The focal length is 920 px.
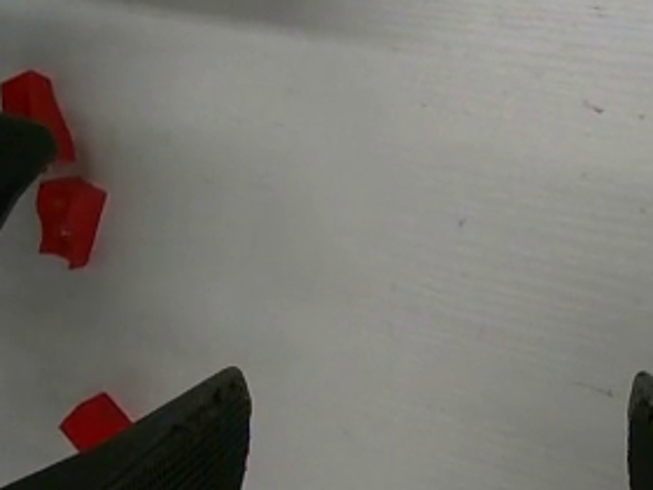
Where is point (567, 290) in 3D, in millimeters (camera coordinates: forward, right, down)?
(298, 81, 15)

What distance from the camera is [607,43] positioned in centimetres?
28.1

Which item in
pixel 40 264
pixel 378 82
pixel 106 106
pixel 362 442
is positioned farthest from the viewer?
pixel 40 264

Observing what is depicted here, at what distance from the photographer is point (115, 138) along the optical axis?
363 mm

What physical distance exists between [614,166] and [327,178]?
0.101 meters

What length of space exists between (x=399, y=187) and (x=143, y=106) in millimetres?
105

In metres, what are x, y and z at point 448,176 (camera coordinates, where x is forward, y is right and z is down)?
(0.310, 0.042, -0.023)

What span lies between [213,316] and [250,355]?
0.021 meters

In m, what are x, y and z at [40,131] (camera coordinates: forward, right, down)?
(0.336, -0.097, -0.039)

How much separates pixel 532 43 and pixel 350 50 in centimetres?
6.3

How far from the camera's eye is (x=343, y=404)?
341 mm

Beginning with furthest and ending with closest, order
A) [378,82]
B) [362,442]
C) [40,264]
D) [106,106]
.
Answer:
1. [40,264]
2. [106,106]
3. [362,442]
4. [378,82]

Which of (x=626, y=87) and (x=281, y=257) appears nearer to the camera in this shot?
(x=626, y=87)

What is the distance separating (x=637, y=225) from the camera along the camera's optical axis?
285 millimetres

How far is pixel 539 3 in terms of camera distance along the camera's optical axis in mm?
288

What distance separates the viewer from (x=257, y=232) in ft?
1.129

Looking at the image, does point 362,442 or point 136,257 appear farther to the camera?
point 136,257

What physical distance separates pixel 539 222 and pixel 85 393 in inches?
7.99

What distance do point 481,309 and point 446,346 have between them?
19mm

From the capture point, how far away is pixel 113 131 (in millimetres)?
363

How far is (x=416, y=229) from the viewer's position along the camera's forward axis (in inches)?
12.51

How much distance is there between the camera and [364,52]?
1.035ft

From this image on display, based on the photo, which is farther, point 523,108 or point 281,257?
point 281,257
